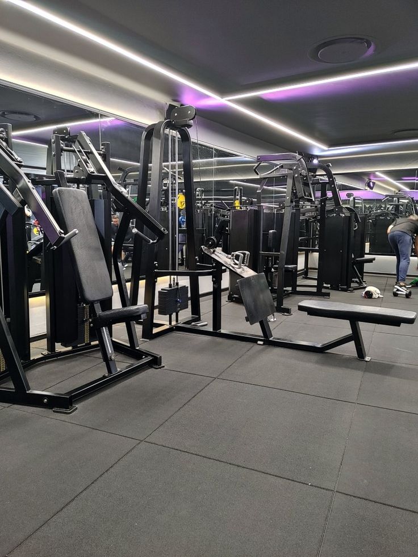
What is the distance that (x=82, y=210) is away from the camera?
9.50 feet

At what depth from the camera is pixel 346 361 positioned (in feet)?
11.5

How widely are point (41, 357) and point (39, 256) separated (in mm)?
1117

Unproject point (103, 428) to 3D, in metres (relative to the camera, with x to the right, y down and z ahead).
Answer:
(-0.61, 0.87, 2.30)

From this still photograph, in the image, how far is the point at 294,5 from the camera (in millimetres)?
3158

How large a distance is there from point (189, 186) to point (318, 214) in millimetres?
4160

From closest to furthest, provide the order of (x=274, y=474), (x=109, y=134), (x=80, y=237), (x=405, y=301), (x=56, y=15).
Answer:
(x=274, y=474) → (x=80, y=237) → (x=56, y=15) → (x=109, y=134) → (x=405, y=301)

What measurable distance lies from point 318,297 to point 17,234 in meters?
4.91

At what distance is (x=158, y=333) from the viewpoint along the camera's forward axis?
4.23 metres

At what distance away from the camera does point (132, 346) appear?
138 inches

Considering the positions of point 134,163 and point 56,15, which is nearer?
point 56,15

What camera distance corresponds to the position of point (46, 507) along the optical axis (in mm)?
1658

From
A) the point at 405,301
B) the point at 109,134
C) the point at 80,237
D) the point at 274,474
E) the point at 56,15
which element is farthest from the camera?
the point at 405,301

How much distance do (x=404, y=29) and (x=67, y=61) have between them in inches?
129

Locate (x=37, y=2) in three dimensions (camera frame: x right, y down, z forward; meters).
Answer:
(-1.37, -2.20, 3.19)

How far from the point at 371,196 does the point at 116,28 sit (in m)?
7.86

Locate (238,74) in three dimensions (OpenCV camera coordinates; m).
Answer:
(0.35, -2.40, 4.70)

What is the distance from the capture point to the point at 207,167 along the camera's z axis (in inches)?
261

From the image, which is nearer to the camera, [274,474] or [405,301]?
[274,474]

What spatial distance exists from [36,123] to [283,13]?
7.88 ft

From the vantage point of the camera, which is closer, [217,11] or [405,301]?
[217,11]

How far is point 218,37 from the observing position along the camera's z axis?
149 inches

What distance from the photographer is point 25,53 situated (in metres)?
3.73
